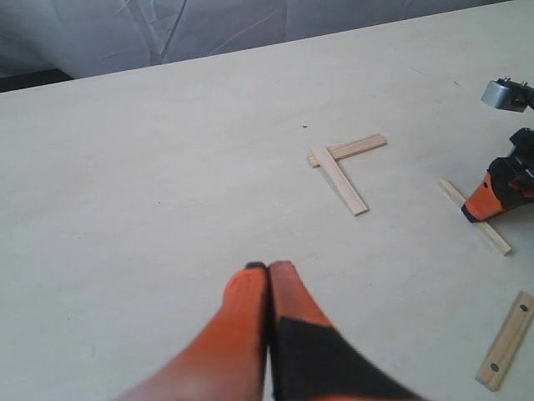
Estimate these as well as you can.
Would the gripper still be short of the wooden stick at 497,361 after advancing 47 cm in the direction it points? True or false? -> False.
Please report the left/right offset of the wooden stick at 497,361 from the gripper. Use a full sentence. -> Lining my fingers up with the wooden stick at 497,361 takes a sideways move of 0.21 m right.
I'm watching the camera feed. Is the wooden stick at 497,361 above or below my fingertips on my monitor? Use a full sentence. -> The wooden stick at 497,361 appears below the fingertips in the picture.
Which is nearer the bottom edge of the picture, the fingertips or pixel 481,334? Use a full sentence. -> Pixel 481,334 is nearer the bottom of the picture than the fingertips.
